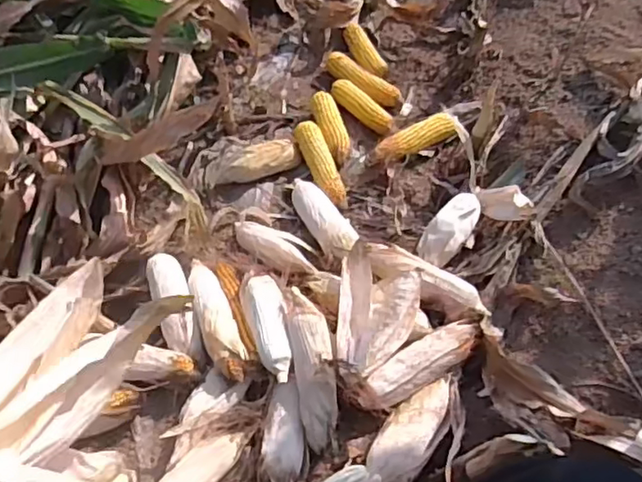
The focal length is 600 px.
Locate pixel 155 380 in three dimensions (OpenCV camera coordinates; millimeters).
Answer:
(-262, 220, 952)

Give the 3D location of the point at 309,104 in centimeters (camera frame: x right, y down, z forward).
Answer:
(-2.5, -31.4, 139.1)

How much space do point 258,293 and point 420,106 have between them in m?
0.663

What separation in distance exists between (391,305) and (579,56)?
802 millimetres

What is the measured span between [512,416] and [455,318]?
188 millimetres

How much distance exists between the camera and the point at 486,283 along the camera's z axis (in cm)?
109.8

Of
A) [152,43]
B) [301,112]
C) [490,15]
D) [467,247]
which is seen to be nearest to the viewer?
[152,43]

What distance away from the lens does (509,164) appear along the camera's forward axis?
121.9 cm

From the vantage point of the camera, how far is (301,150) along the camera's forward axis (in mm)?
1272

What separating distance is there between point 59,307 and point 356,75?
107.5 cm

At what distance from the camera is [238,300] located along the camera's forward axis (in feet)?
3.409

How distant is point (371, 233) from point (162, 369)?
0.473 m

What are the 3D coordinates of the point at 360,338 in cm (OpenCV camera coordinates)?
(6.4, 15.7, 97.0)

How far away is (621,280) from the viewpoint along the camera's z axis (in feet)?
3.297

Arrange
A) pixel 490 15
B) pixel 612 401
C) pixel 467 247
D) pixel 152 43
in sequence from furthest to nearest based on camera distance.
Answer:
pixel 490 15 → pixel 467 247 → pixel 152 43 → pixel 612 401

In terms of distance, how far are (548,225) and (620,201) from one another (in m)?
0.131

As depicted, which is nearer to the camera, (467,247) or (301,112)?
(467,247)

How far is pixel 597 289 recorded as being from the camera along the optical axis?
100.8 centimetres

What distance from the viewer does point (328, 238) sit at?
1099 millimetres

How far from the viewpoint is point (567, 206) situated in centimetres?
111.1

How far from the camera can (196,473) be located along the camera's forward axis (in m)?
0.858

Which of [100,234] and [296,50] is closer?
[100,234]
